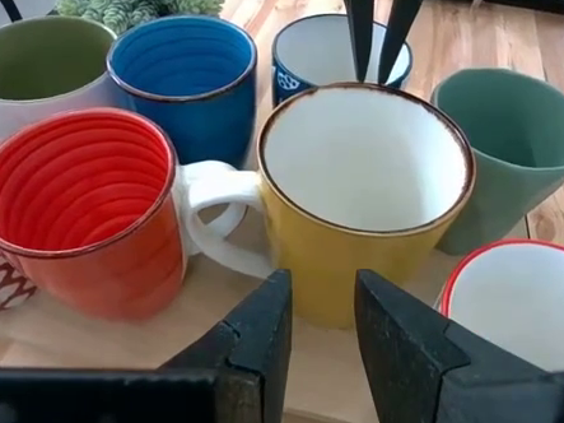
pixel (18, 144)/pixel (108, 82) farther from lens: pixel (108, 82)
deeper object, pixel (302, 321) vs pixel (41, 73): pixel (41, 73)
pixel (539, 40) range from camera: 0.544m
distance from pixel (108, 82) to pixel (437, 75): 0.388m
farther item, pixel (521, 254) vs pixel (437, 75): pixel (437, 75)
